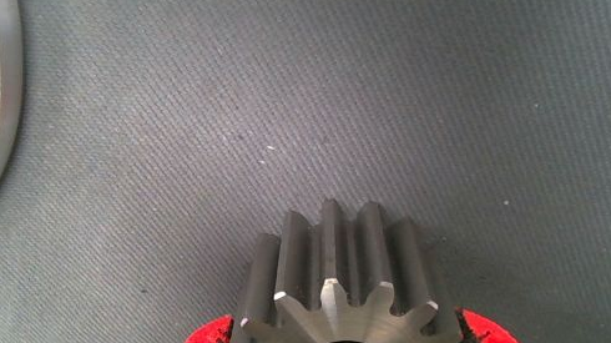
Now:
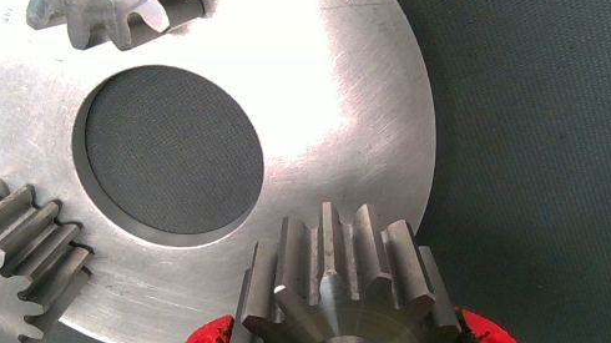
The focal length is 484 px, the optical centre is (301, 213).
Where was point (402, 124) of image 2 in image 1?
moved
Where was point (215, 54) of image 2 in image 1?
out of view
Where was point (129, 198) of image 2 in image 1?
out of view
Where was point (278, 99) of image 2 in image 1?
out of view
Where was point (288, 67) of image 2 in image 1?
out of view
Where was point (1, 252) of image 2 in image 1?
out of view
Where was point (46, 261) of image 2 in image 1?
out of view
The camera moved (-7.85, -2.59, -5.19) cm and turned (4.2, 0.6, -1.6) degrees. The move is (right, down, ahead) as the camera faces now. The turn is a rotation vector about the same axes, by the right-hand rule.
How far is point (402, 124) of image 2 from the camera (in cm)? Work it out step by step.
In image 1: it moved, so can't triangulate
Depth ≈ 11.6 cm
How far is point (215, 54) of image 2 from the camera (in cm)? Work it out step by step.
In image 1: out of view, so can't triangulate
Depth ≈ 11.1 cm
